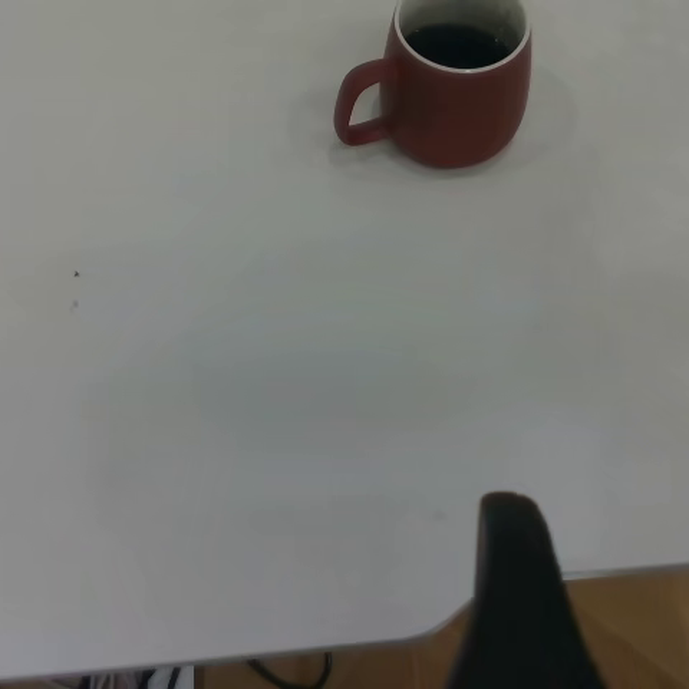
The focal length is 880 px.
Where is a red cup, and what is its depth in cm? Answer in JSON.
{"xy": [450, 118], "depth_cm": 53.4}
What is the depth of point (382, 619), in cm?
45.6
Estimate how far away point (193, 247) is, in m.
0.563
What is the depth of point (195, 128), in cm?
60.6
